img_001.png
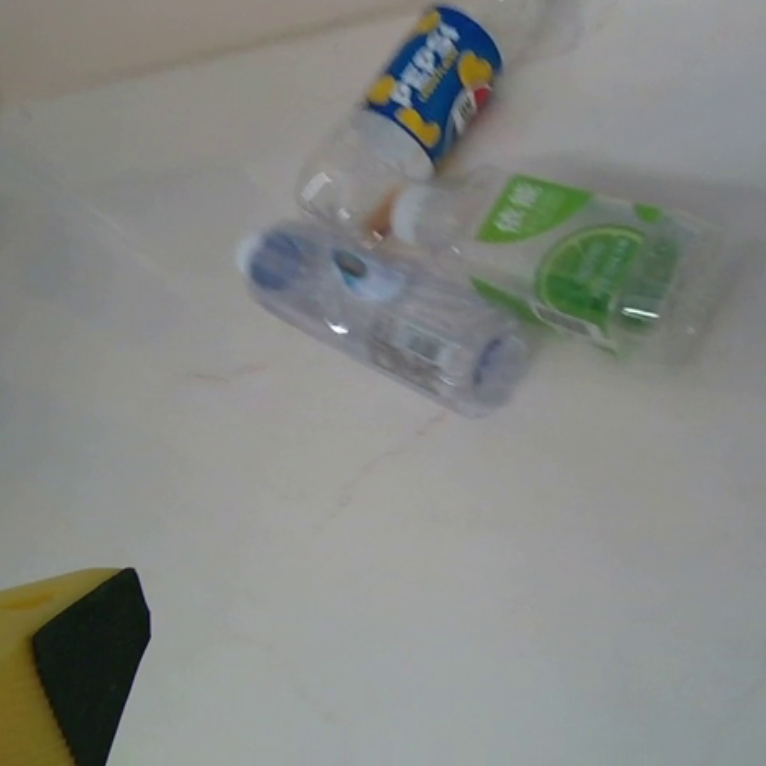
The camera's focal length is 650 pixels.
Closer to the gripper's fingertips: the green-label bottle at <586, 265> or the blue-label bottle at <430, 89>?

the green-label bottle

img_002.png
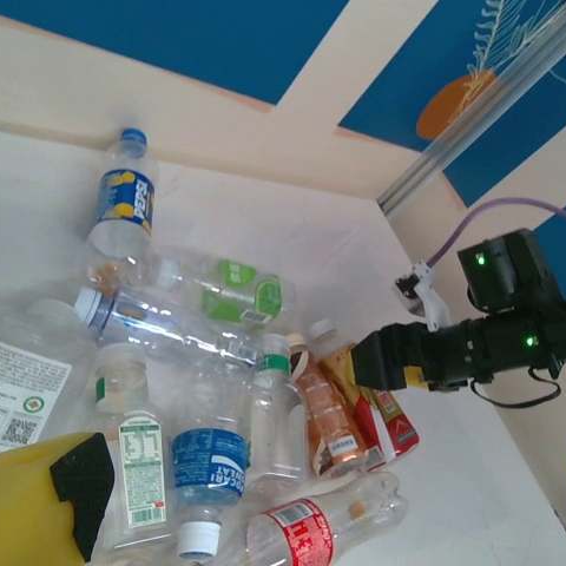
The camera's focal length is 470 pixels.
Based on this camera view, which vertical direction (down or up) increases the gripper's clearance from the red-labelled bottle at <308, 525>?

up

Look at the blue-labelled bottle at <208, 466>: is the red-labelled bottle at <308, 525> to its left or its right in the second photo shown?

right

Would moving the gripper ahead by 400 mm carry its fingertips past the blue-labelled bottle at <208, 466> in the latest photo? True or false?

true

